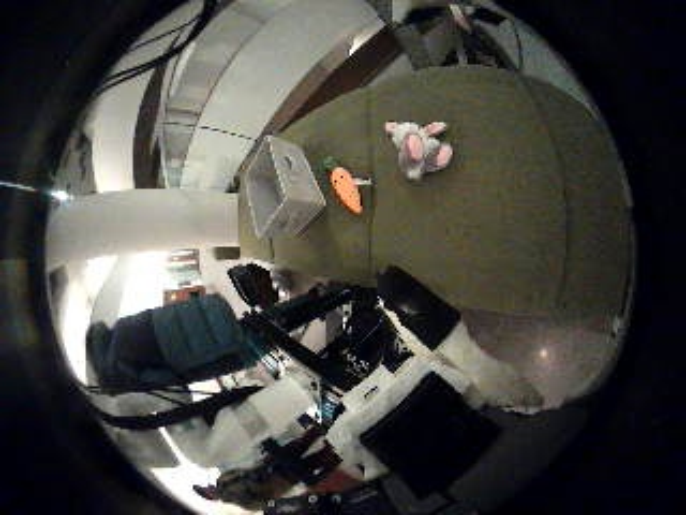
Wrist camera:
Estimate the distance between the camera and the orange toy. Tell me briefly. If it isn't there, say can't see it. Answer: About 0.442 meters.
